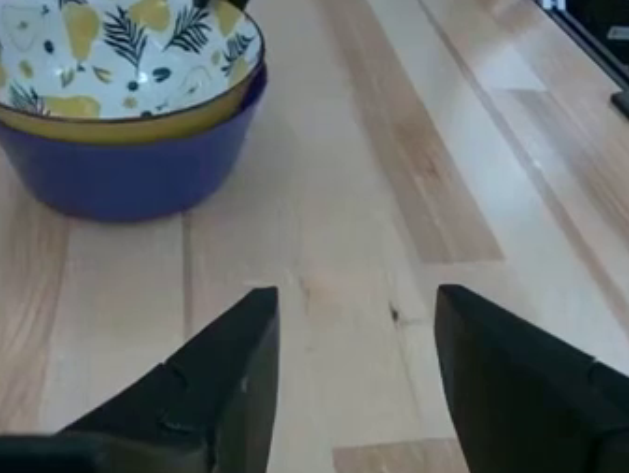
From the camera's viewpoint, is the surface at (251,387) closer in than the surface at (10,365)?
Answer:
Yes.
The blue bowl seen at (120,171) is less than 5 inches from camera, true?
Answer:
No.
Which is farther from the spot the photo was taken from, the surface at (41,225) or the surface at (346,92)? Reply in plain English.
Answer:
It would be the surface at (346,92).
how far between the surface at (10,365) and the blue bowl seen at (120,171)
I need it in inches. Reply in plain English.
Answer:
It's about 2.9 inches.
Report the depth value at the surface at (185,404). I need it in inches. Reply in plain English.
Answer:
Roughly 2.5 inches from the viewpoint.
Can you estimate how far the surface at (41,225) is from the surface at (251,387), in inches? Reply in plain English.
Answer:
7.6 inches
